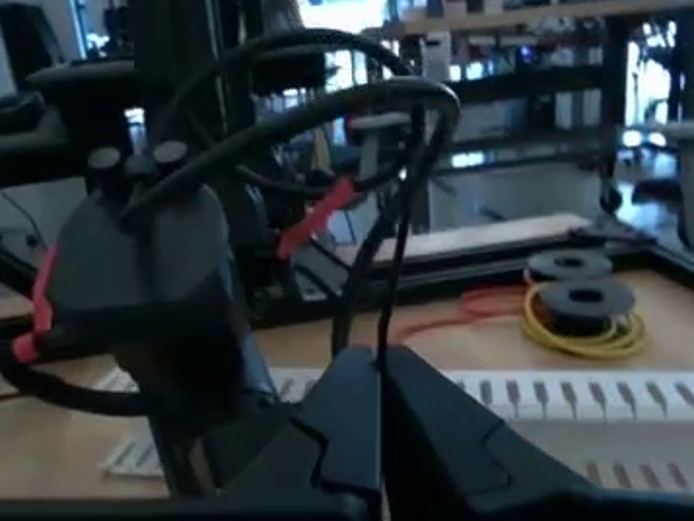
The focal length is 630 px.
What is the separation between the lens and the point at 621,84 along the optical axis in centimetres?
296.0

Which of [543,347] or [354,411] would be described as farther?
[543,347]

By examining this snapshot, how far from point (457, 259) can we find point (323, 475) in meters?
0.566

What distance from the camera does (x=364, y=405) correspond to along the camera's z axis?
80 mm

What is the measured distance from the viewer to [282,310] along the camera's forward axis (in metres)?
0.549

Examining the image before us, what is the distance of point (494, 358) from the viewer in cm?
47.3

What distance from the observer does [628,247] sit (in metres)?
0.601

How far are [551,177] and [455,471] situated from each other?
131.41 inches

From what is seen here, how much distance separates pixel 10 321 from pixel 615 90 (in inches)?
117.63

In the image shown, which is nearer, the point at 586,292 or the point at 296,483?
the point at 296,483

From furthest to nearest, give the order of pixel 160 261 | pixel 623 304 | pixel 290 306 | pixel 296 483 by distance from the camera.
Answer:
pixel 290 306 → pixel 623 304 → pixel 160 261 → pixel 296 483

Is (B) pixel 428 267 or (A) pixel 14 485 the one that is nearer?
(A) pixel 14 485

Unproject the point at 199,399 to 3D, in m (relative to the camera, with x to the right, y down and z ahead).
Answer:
(-0.055, 0.052, 0.232)

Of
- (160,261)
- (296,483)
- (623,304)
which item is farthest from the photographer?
(623,304)

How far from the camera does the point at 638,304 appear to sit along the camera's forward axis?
0.536m

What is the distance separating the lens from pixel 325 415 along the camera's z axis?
0.077 metres

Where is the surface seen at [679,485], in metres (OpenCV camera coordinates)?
(0.172, 0.116, 0.334)

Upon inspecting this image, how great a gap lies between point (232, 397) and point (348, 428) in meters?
0.175

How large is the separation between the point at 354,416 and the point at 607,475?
312mm

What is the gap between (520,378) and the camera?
0.348 meters

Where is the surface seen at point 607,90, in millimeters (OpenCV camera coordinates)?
(1199, -786, 2985)

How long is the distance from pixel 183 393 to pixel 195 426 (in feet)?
0.071

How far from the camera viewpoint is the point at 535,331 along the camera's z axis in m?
0.483
